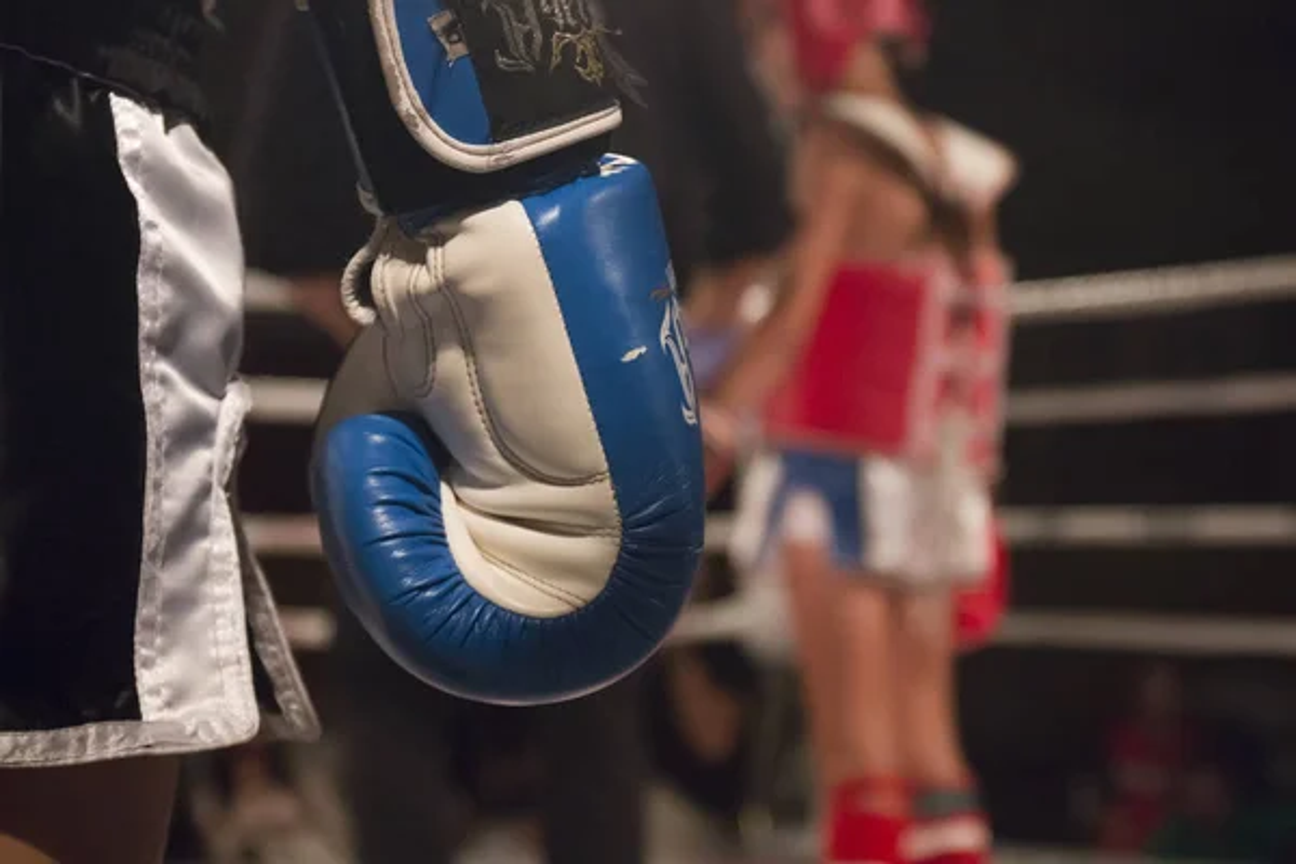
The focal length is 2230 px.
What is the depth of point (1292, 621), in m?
3.952
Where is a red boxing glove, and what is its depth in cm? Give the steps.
Position in the image: (986, 599)
Edge pixels: (966, 651), (1001, 525)
Span in pixels = √((1001 − 966)² + (651 − 525)²) = 131 px
Actual span ≈ 20.0 cm
Distance from the camera = focal length × actual span ÷ span in pixels = 2230 × 20.0 ÷ 131 = 340.5 cm
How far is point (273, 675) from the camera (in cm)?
203.4
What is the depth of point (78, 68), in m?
1.960
